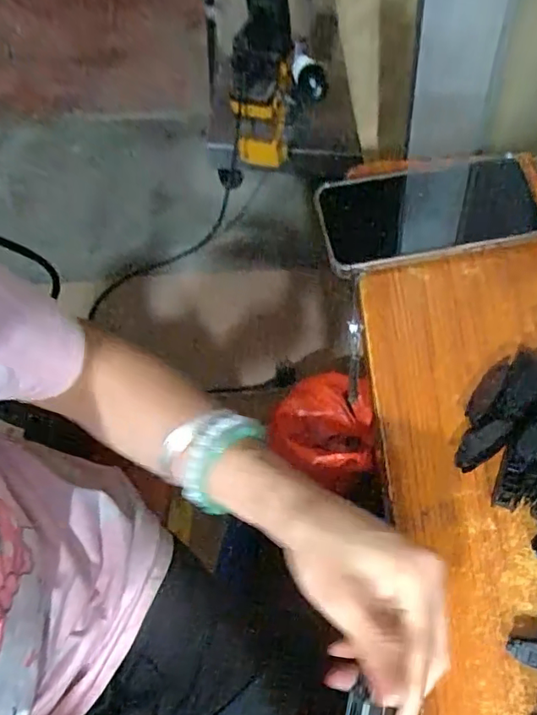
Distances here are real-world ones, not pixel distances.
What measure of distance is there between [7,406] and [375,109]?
1.654 feet

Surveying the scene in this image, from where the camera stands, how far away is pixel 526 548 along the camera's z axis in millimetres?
289

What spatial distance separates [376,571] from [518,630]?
0.443 ft

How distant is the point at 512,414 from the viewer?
32.9cm

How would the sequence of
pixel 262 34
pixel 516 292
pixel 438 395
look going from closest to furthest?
pixel 438 395, pixel 516 292, pixel 262 34

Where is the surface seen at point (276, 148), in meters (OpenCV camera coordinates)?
(0.045, -0.363, 1.222)

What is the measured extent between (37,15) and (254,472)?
1843mm

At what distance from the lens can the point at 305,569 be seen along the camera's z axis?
0.744ft

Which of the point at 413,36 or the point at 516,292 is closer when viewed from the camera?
the point at 516,292

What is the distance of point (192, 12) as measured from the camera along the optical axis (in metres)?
1.64

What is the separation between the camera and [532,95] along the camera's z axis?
877 millimetres

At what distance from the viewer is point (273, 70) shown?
1197 millimetres

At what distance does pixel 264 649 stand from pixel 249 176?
114.0 centimetres

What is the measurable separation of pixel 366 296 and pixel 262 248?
906mm

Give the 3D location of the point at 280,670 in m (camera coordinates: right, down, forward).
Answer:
(0.008, 0.280, 0.405)

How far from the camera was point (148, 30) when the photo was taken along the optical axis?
1686 mm

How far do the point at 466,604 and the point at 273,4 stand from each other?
1.15 meters

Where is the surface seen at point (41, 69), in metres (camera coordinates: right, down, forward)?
(-0.527, -0.643, 1.775)

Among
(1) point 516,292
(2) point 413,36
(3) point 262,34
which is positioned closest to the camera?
(1) point 516,292

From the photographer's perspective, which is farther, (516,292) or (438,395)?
(516,292)

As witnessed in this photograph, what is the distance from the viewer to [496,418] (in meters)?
0.33

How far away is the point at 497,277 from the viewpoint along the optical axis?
412mm
